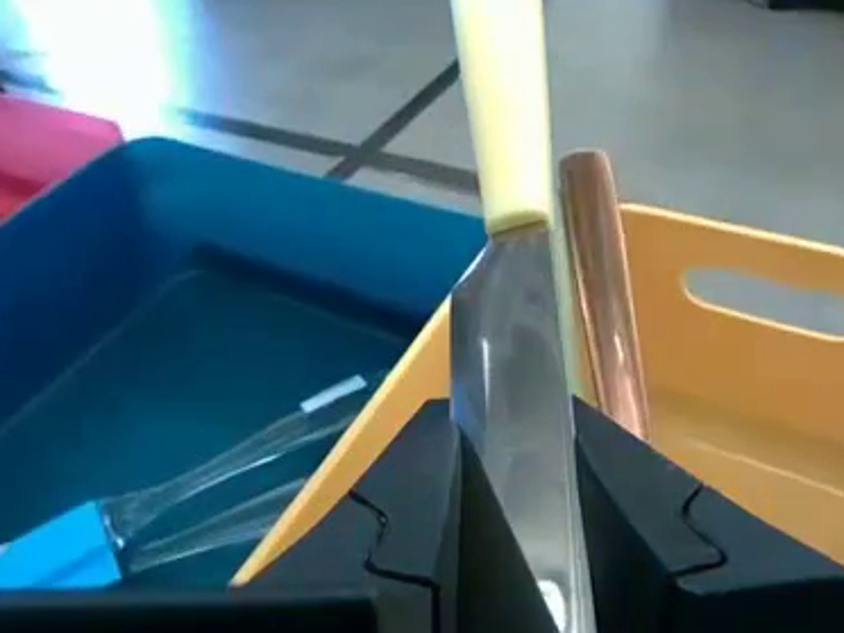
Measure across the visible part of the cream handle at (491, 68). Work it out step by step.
Physical size ≈ 1.5 cm
Opposite edges: (462, 71), (546, 63)
Apparent size = √((546 - 462)² + (71 - 63)²) = 84 px
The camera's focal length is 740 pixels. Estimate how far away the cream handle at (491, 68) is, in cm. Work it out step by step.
Distance from the camera = focal length × physical size / apparent size = 740 × 1.5 / 84 = 13.2 cm
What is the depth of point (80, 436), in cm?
26.6
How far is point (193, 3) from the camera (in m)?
2.902
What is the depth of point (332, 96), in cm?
220.5
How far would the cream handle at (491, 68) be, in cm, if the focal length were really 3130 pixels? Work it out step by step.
Distance from the camera = focal length × physical size / apparent size = 3130 × 1.5 / 84 = 55.9 cm
